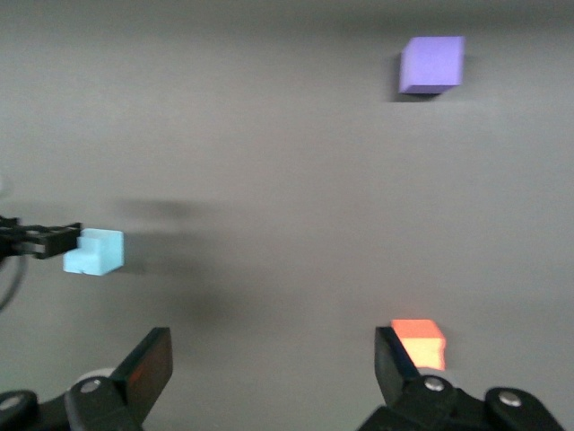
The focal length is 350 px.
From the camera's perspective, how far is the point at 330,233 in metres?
0.554

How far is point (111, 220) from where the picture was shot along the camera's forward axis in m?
0.585

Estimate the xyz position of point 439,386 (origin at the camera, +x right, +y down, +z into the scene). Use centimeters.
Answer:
(4.4, 5.0, 10.2)

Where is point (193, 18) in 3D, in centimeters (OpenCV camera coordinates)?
(-14.6, -30.1, 52.2)

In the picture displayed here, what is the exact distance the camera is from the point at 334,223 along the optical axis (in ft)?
1.806

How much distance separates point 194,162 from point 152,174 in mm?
73

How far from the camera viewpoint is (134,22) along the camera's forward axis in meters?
0.531

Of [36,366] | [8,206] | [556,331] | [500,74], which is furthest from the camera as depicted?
[36,366]

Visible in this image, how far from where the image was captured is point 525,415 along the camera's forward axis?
8.9 cm

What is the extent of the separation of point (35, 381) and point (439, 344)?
723 mm

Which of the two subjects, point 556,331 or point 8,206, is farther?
point 8,206

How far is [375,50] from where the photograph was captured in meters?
0.506

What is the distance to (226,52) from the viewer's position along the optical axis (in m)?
0.526

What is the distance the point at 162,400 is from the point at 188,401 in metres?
0.049

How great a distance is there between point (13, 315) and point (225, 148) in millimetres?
504

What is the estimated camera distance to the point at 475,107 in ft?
1.660

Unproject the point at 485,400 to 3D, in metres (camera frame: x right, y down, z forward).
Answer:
(0.058, 0.054, 0.101)

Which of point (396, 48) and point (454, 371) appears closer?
point (396, 48)

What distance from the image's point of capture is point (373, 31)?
0.503m

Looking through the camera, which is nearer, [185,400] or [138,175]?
[138,175]

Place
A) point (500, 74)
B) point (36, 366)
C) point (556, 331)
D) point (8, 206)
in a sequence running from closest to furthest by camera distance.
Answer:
point (500, 74), point (556, 331), point (8, 206), point (36, 366)

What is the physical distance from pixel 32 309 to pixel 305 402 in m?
0.520

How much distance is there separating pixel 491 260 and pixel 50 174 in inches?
28.93
